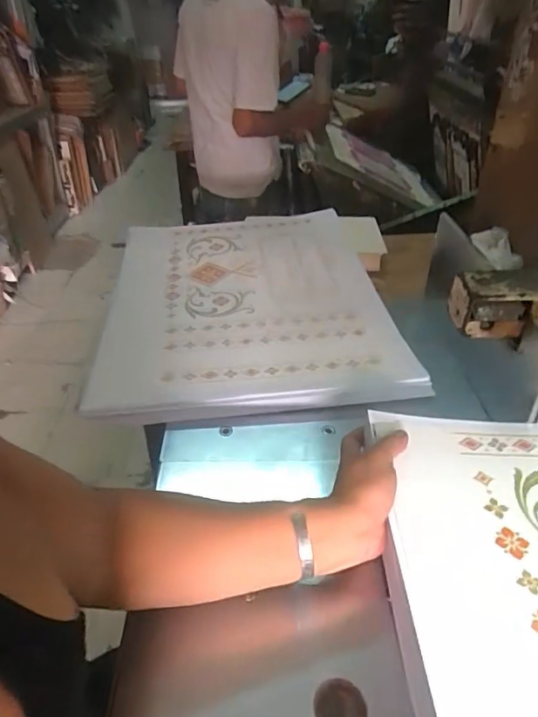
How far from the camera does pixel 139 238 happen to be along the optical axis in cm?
100.7

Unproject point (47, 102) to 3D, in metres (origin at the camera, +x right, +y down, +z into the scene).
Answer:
(-1.159, -1.339, 2.420)

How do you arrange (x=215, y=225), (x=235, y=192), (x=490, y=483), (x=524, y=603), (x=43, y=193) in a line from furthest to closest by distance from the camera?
(x=43, y=193), (x=235, y=192), (x=215, y=225), (x=490, y=483), (x=524, y=603)

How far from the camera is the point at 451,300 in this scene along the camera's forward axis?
0.60 metres

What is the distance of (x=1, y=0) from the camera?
5.773 feet

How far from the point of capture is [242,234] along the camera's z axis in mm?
1028

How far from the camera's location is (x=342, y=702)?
420 mm

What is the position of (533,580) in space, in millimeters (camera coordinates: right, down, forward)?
(221, 185, 439)

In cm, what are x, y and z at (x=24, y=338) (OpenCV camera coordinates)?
(-103.5, -8.6, 202.5)

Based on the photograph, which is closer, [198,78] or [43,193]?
[198,78]

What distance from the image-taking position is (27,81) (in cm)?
213.7

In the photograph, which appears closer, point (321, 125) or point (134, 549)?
point (134, 549)

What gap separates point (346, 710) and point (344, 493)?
0.17 m

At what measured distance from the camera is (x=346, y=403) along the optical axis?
26.67 inches

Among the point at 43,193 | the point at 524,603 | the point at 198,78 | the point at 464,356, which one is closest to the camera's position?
the point at 524,603

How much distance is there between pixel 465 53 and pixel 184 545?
1634 millimetres

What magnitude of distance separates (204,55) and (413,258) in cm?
80.6

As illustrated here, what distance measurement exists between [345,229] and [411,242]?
0.760ft

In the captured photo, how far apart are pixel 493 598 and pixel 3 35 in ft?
8.15

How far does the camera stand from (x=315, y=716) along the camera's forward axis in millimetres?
413

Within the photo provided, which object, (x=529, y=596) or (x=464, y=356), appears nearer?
(x=529, y=596)

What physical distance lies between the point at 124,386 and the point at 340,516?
0.35 meters

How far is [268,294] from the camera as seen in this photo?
86.8 centimetres
